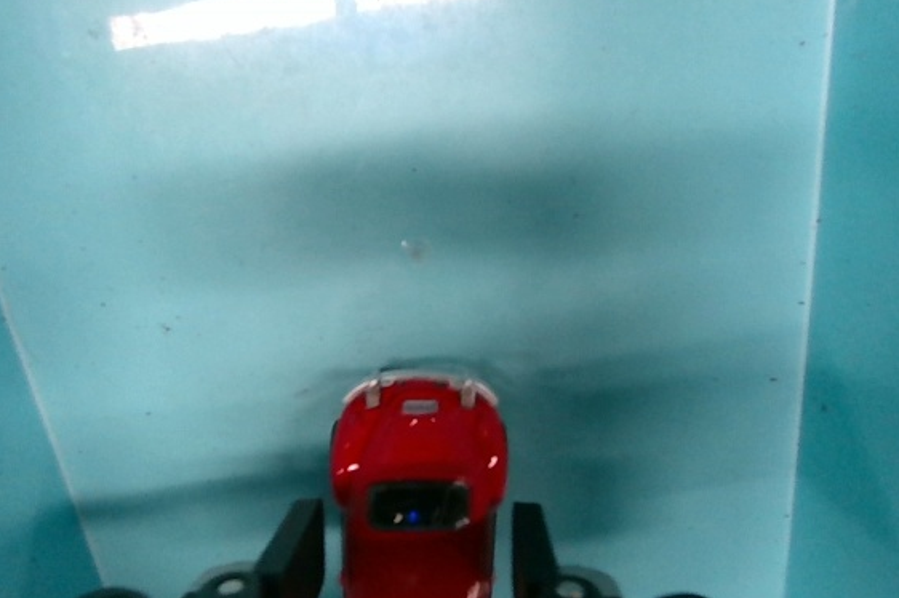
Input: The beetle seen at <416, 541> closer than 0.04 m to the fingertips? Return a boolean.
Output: true
